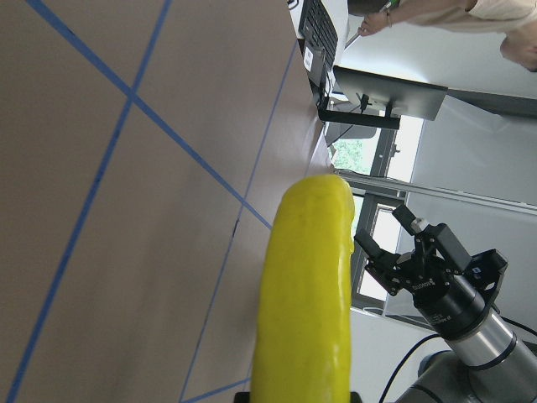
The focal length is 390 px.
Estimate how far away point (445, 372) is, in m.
0.543
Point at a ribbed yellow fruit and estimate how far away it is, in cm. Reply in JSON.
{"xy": [303, 343], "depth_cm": 15.9}
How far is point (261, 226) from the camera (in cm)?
93.3
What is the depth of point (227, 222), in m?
0.749
